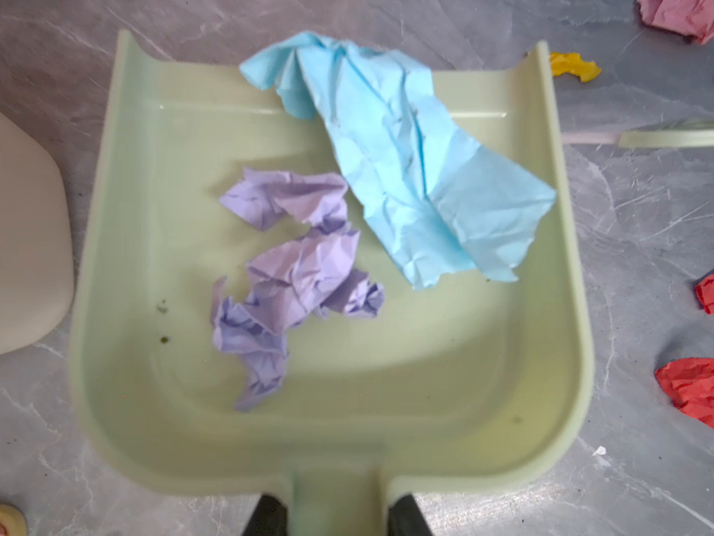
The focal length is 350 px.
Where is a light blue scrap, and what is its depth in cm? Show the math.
Location: (457, 207)
Edges: (281, 42), (513, 267)
Apparent size = √((513 − 281)² + (267 − 42)²) = 323 px
Physical size ≈ 10.1 cm
Distance = focal length × physical size / apparent size = 350 × 10.1 / 323 = 10.9 cm
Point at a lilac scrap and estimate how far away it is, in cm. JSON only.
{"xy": [305, 279], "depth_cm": 10.4}
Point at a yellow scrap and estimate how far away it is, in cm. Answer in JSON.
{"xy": [567, 63], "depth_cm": 37.7}
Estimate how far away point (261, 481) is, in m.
0.071
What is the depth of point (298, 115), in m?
0.121
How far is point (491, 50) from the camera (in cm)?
38.3
